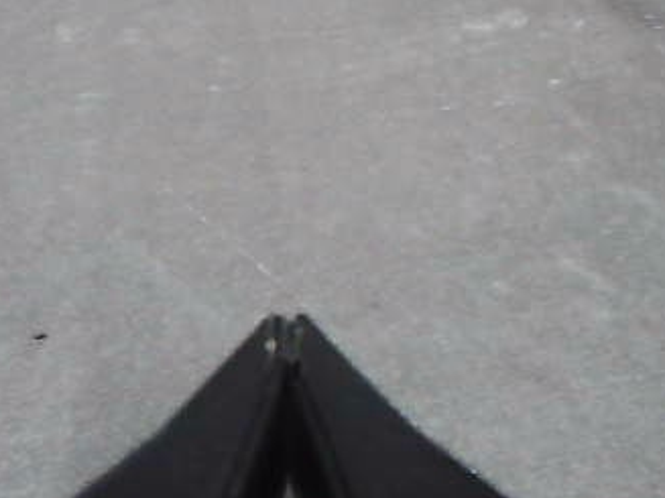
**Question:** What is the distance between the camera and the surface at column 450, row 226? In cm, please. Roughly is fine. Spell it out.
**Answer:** Thirty-two centimetres.

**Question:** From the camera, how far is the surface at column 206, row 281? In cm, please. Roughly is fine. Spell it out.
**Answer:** Twenty-nine centimetres.

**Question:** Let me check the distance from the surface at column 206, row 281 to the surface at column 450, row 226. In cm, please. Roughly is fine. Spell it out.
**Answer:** Eight centimetres.

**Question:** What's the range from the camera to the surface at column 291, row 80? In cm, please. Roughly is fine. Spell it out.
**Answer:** Thirty-nine centimetres.

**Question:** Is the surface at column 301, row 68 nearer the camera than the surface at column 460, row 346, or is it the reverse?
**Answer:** The surface at column 460, row 346.

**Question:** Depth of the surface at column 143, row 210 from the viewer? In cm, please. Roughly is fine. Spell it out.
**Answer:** Thirty-two centimetres.

